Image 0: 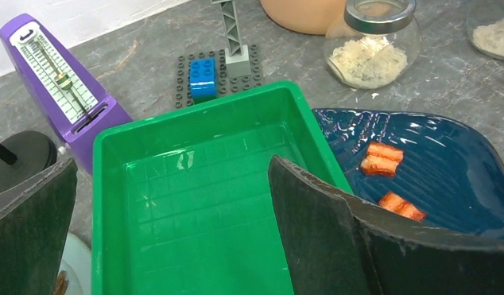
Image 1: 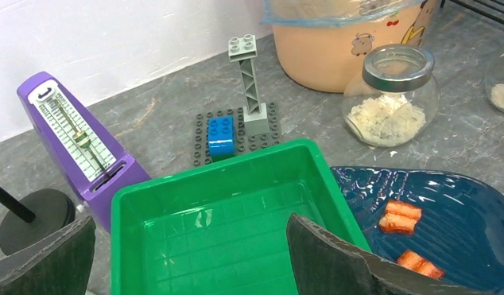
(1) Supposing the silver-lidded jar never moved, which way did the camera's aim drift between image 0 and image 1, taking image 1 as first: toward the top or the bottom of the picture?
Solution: The bottom
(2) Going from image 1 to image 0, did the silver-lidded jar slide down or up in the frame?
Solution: Up
